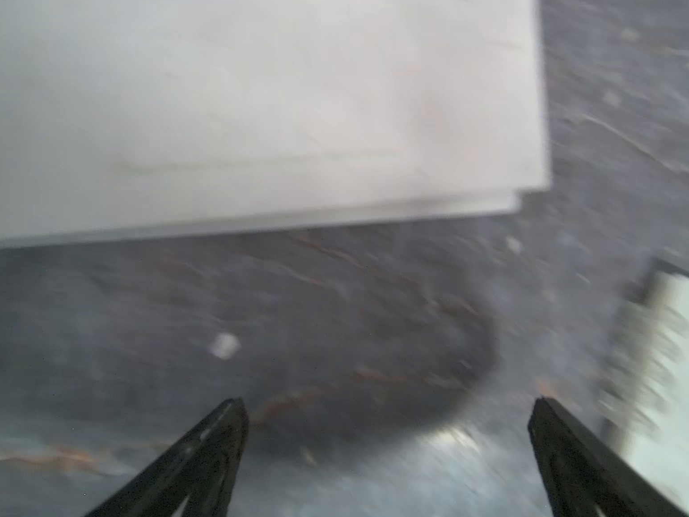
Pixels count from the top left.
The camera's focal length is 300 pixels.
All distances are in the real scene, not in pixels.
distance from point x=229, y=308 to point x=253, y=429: 0.038m.
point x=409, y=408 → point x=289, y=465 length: 0.044m.
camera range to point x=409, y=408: 0.105m.
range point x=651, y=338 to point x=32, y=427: 0.215m.
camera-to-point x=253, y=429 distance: 0.104m.
